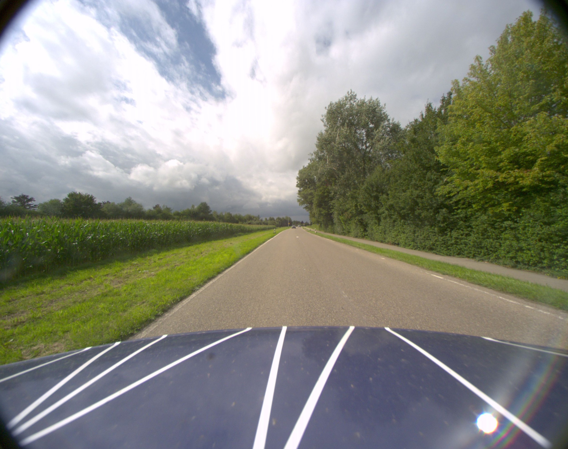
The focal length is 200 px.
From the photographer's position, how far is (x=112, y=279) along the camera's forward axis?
255 inches

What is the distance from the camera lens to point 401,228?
658 inches

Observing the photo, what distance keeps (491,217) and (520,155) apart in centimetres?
272

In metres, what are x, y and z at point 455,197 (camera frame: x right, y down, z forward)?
(9.64, -1.63, 11.28)

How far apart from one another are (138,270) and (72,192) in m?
77.4

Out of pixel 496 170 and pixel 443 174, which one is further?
pixel 443 174

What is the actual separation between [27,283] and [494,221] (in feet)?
58.7

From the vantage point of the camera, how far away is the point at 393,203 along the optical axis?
14.9 m

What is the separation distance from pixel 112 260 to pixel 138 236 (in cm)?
218

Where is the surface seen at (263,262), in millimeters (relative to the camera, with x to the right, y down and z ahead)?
(-951, 1606, 8884)

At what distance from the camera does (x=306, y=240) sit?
20252 millimetres

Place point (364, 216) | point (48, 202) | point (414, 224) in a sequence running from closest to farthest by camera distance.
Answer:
point (414, 224), point (364, 216), point (48, 202)

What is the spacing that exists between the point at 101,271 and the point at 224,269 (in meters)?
5.13

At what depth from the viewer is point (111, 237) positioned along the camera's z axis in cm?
992

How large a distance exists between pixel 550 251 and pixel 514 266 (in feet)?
4.65

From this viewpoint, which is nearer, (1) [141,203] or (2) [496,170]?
(2) [496,170]

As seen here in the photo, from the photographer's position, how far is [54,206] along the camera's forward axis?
5713cm

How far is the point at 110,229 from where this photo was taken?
1085cm

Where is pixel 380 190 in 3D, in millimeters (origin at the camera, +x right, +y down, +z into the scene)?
(9709, -3637, 20231)

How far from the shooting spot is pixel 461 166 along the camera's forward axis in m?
9.69

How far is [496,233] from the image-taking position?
948cm

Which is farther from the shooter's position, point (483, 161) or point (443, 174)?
point (443, 174)

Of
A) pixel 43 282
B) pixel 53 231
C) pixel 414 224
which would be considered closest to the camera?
pixel 43 282
